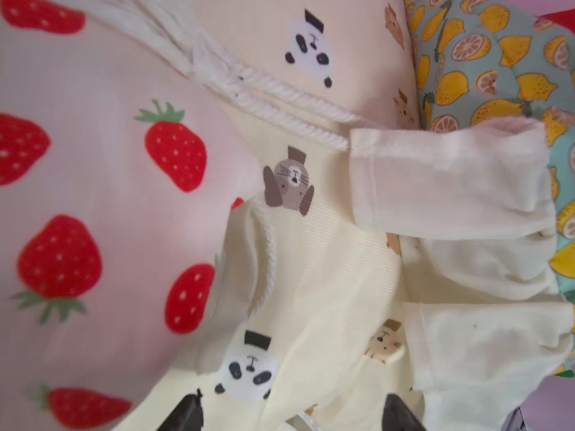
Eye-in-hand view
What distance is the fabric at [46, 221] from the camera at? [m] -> 0.076
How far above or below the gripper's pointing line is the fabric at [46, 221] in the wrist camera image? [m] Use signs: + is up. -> 0.055
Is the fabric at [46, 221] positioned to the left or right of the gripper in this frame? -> left
